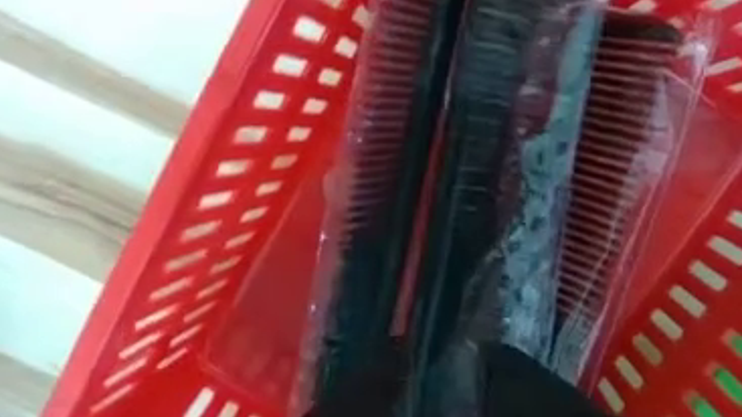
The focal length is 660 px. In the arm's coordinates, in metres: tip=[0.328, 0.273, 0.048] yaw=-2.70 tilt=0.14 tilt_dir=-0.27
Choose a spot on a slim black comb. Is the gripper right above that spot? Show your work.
Slim black comb: pixel (417, 110)
Where the gripper would land: (448, 319)
Offset right in the picture ≈ -0.007 m
Offset up in the picture ≈ 0.040 m
Picture right, in the arm's axes = (cos(yaw), sin(yaw)) = (cos(-2.70), sin(-2.70)) = (-0.904, -0.427)
Picture up, in the arm's axes = (-sin(yaw), cos(yaw)) = (0.427, -0.904)
Move = offset right × picture right + offset up × picture up = -0.007 × (-0.904, -0.427) + 0.040 × (0.427, -0.904) = (0.023, -0.033) m
Goal = tip + move = (0.328, 0.273) + (0.023, -0.033) = (0.351, 0.240) m
Length of the move = √(0.023² + (-0.033)²) = 0.040 m
Lined up (within 0.02 m)? 0.040 ≥ 0.02, so no
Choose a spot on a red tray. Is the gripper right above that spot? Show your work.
Red tray: pixel (199, 349)
Where the gripper would land: (448, 319)
Offset right in the picture ≈ -0.063 m
Offset up in the picture ≈ -0.022 m
Picture right, in the arm's axes = (cos(yaw), sin(yaw)) = (cos(-2.70), sin(-2.70)) = (-0.904, -0.427)
Picture up, in the arm's axes = (-sin(yaw), cos(yaw)) = (0.427, -0.904)
Move = offset right × picture right + offset up × picture up = -0.063 × (-0.904, -0.427) + (-0.022) × (0.427, -0.904) = (0.048, 0.047) m
Goal = tip + move = (0.328, 0.273) + (0.048, 0.047) = (0.376, 0.320) m
Length of the move = √(0.048² + 0.047²) = 0.067 m
Lined up (within 0.02 m)? 0.067 ≥ 0.02, so no
